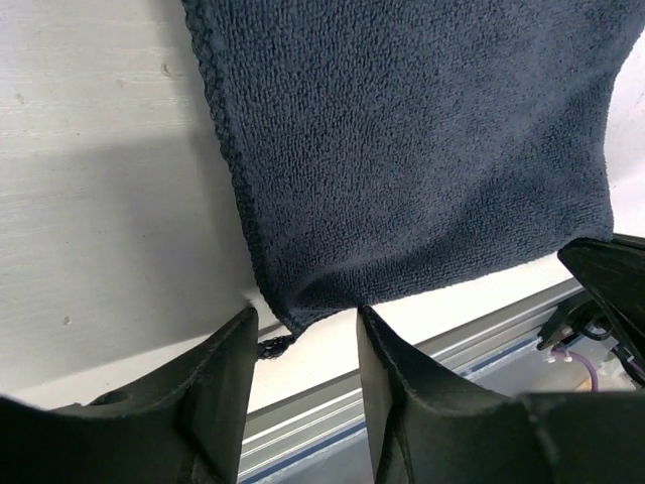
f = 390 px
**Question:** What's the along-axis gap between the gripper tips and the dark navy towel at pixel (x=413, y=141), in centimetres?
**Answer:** Around 2.2 centimetres forward.

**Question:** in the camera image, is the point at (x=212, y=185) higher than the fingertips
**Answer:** Yes.

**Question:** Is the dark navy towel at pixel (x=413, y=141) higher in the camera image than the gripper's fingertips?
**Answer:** Yes.

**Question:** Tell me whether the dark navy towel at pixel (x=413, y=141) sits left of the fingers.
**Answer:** No.

